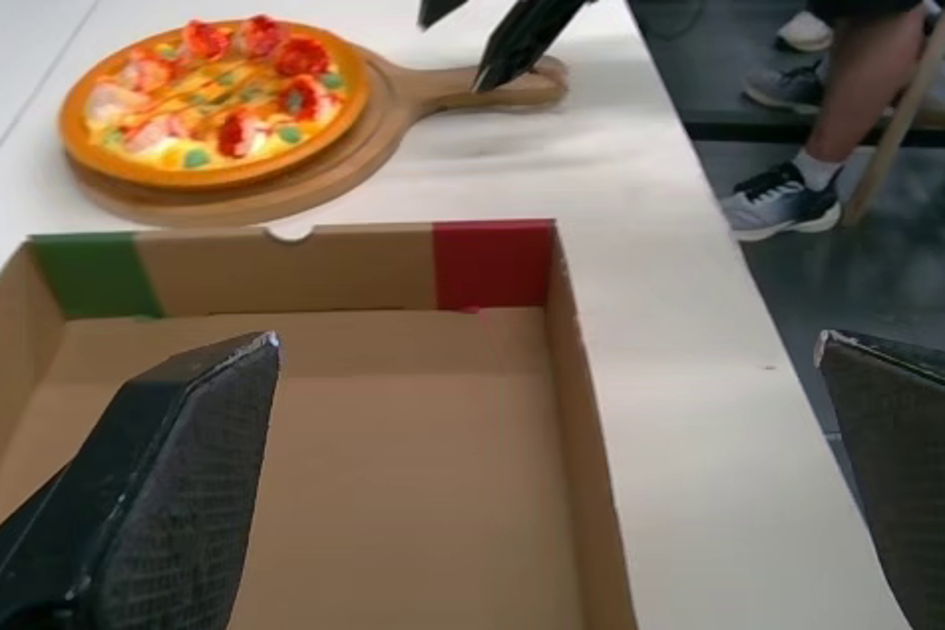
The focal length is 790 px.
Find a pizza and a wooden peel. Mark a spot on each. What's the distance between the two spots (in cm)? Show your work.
Pizza: at (207, 104), depth ≈ 42.3 cm
Wooden peel: at (406, 94), depth ≈ 46.0 cm
Offset in the image plane ≈ 10.4 cm
Depth offset = 46.0 − 42.3 = 3.7 cm
Straight-line distance = √(offset in the image plane² + depth offset²) = √(10.4² + 3.7²) = 11.0 cm
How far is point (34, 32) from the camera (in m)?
0.546
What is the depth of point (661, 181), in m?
0.410
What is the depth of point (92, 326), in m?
0.340
